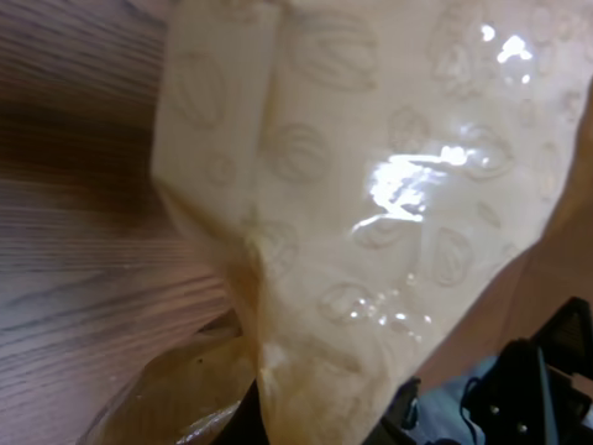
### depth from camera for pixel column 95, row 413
27.6 centimetres

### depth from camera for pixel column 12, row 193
20.5 centimetres

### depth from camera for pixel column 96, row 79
21.5 centimetres

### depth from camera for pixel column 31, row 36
19.1 centimetres

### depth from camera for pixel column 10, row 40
18.6 centimetres

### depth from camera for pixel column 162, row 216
26.5 centimetres

